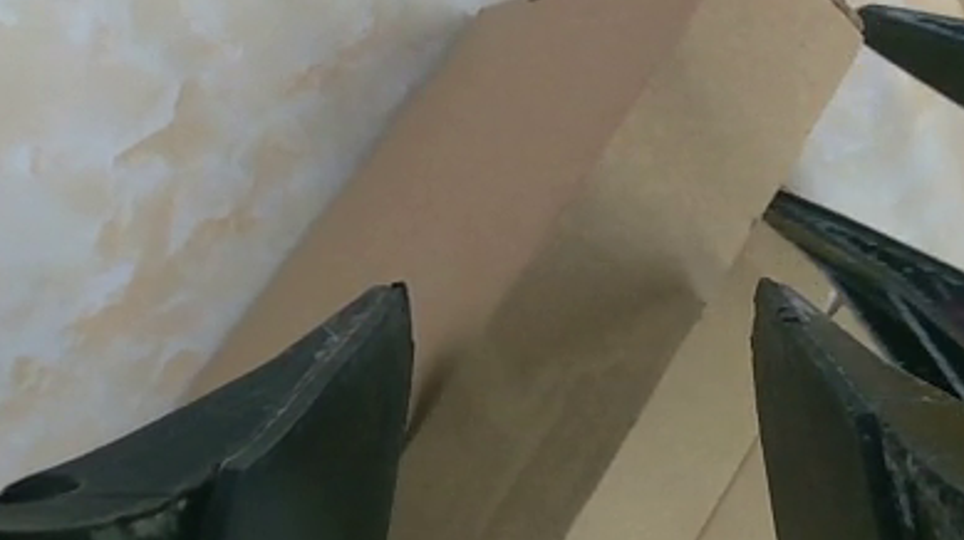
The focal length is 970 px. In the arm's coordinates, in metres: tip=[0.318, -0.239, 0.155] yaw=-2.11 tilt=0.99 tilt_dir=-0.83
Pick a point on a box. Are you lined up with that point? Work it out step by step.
Box: at (563, 196)
Going straight down, the gripper lands at: (570, 308)
Gap right in the image ~ 0.000 m
Gap up in the image ~ 0.017 m
Image right, in the arm's axes = (cos(yaw), sin(yaw)) = (cos(-2.11), sin(-2.11)) = (-0.513, -0.858)
Image up, in the arm's axes = (-sin(yaw), cos(yaw)) = (0.858, -0.513)
Move = gap right * image right + gap up * image up = 0.000 * (-0.513, -0.858) + 0.017 * (0.858, -0.513) = (0.015, -0.009) m
Target = tip + move = (0.318, -0.239) + (0.015, -0.009) = (0.333, -0.248) m
Length of the move = sqrt(0.015**2 + (-0.009)**2) = 0.017 m
Lined up (within 0.02 m)? 0.017 < 0.02, so yes
